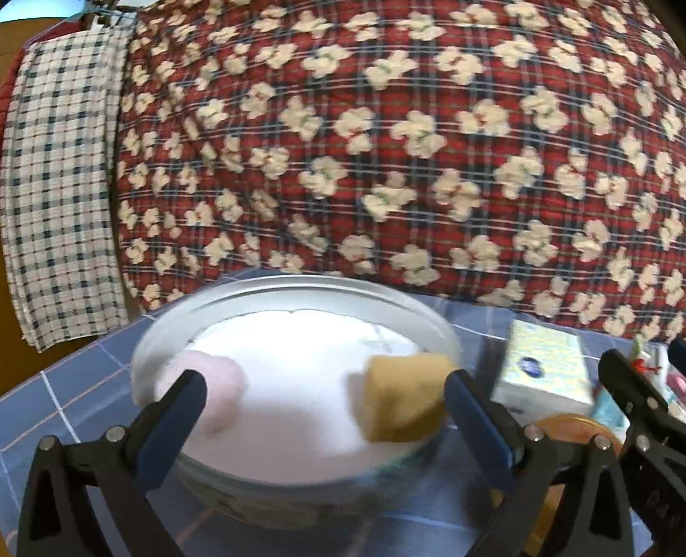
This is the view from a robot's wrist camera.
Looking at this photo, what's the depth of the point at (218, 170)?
52.6 cm

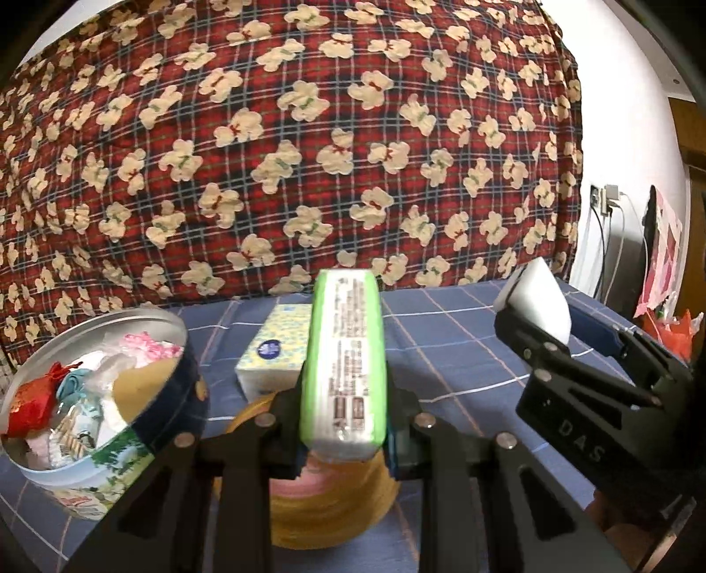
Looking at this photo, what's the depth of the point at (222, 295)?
44.3 cm

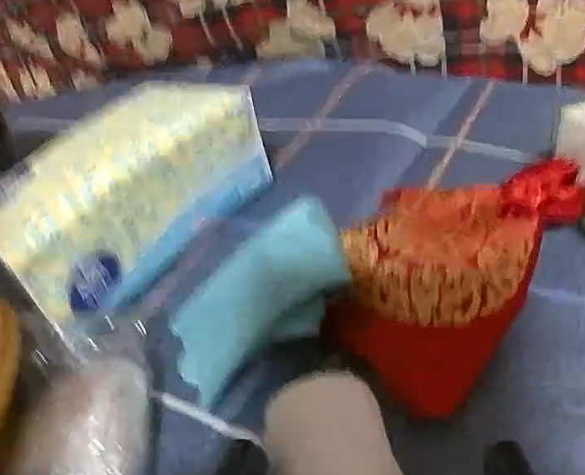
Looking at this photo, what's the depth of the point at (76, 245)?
18.6 cm

